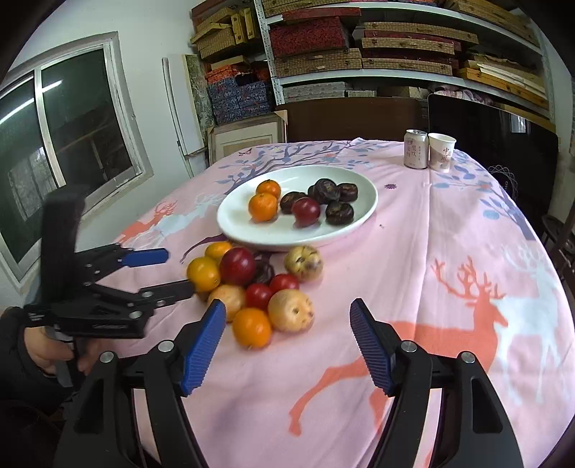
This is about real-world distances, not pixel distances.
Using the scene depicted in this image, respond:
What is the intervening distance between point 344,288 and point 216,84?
180.2 centimetres

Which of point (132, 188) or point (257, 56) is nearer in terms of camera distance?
point (132, 188)

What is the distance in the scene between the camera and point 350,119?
1099 mm

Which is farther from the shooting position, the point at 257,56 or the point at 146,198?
the point at 257,56

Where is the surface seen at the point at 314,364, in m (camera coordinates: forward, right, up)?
(0.165, 0.021, -0.099)

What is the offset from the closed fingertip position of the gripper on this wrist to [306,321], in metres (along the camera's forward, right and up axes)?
(0.058, 0.014, -0.030)

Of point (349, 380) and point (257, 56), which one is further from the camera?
point (257, 56)

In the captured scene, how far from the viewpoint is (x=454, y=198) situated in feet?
1.026

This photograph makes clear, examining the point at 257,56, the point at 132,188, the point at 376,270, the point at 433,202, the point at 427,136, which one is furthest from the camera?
the point at 257,56

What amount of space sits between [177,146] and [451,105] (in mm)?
1735

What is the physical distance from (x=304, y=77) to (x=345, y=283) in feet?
4.375

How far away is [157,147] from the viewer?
1.198 metres

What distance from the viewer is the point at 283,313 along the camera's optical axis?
185 millimetres

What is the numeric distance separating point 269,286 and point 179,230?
263mm

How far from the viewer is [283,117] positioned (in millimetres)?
1213

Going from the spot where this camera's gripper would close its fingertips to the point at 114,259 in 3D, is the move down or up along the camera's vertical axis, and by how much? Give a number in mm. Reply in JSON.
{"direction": "up", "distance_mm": 22}

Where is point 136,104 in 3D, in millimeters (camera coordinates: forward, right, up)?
(942, -974, 895)

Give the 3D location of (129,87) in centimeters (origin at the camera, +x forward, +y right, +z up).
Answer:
(84.3, -100.4, 99.7)

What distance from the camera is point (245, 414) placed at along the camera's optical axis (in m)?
0.132

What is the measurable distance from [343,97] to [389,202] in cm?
111.3

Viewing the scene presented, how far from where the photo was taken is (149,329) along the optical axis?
0.215 metres

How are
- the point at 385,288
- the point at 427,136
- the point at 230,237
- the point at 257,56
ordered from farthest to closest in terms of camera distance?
the point at 257,56 → the point at 427,136 → the point at 230,237 → the point at 385,288

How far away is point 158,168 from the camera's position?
1.248 metres

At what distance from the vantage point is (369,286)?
22.2 cm

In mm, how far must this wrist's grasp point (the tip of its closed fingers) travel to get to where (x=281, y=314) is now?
61

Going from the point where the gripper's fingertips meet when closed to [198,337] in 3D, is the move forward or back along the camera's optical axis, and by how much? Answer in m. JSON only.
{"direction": "back", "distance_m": 0.047}

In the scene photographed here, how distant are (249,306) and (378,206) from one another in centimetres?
25.8
